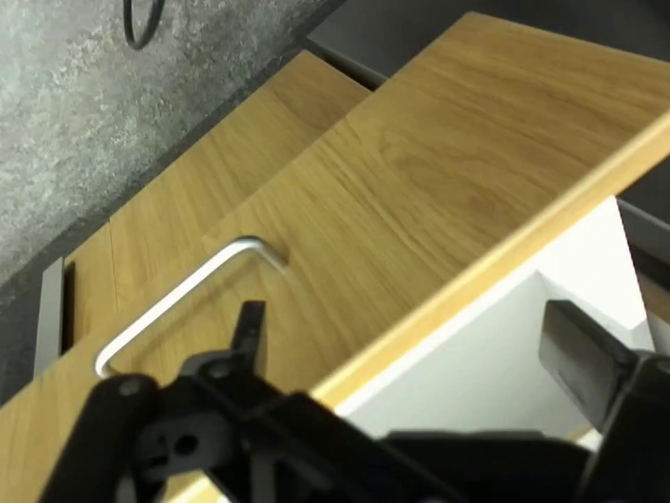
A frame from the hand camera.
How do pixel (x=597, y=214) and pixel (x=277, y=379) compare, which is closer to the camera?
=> Pixel (x=277, y=379) is in front.
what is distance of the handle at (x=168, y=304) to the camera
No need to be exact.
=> Roughly 0.24 metres.
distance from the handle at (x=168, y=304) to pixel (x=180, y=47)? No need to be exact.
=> Somewhere around 0.77 metres.
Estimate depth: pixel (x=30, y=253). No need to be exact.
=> About 0.96 metres.
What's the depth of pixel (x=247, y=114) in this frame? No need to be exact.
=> It's roughly 0.84 metres from the lens.
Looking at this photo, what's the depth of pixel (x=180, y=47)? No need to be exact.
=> Depth: 0.88 metres.
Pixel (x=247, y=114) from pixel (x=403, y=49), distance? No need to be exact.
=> Somewhere around 0.30 metres.
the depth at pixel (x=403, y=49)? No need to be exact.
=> That's 0.64 metres.
